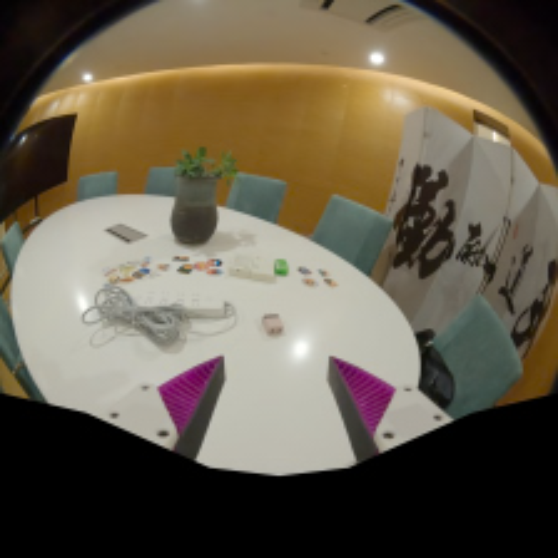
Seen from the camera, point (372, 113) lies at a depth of 1.799 m.
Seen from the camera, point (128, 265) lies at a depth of 0.617 m.
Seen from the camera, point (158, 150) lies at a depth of 2.440 m.
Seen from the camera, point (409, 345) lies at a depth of 0.558 m.
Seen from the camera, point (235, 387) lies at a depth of 0.374 m.
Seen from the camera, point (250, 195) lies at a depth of 1.673 m.
